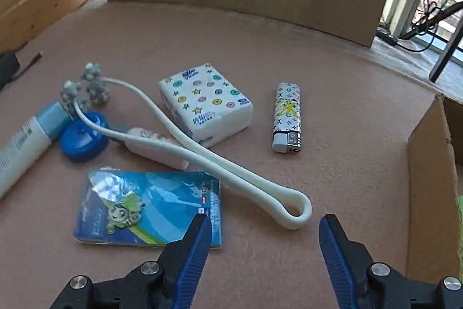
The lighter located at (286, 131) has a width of 0.9 in.
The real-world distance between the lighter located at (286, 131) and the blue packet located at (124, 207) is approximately 5.5 in.
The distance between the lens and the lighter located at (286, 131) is 8.3 in.
